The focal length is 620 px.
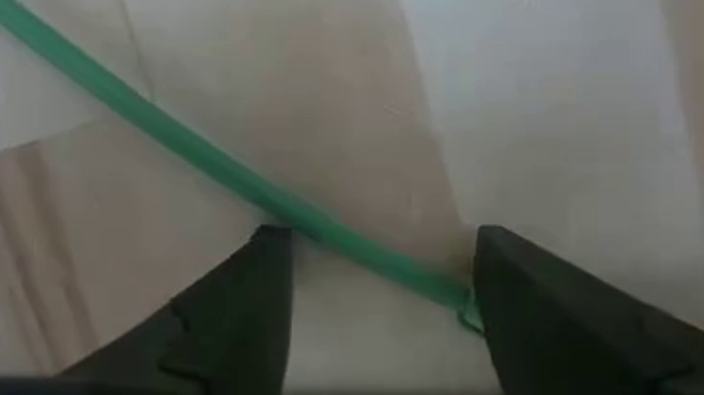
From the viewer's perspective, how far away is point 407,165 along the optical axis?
0.098 metres

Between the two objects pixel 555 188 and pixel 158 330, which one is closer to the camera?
pixel 158 330

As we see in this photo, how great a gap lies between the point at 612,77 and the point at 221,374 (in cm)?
7.5

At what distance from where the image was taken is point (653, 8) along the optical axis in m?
0.097

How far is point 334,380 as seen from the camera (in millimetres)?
106

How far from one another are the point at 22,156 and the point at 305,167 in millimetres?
43

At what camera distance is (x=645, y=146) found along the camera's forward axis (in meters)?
0.103

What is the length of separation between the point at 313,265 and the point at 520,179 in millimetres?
36

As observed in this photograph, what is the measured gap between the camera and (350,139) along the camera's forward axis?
9.6cm

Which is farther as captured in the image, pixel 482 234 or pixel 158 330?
pixel 482 234

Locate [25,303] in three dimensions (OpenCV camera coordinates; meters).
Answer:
(-0.051, 0.017, 0.096)

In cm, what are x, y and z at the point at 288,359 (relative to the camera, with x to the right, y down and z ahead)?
(-1.0, 2.6, 10.4)

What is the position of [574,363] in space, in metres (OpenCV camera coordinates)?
(0.026, 0.019, 0.075)

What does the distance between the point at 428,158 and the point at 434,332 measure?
0.097 feet

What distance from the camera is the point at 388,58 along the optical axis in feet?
0.307

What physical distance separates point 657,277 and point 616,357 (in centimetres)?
4.9

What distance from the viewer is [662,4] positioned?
0.097 m

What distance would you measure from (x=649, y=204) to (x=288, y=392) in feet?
0.221

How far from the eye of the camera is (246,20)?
8.9 cm

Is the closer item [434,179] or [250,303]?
[250,303]

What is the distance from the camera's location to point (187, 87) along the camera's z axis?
0.298ft
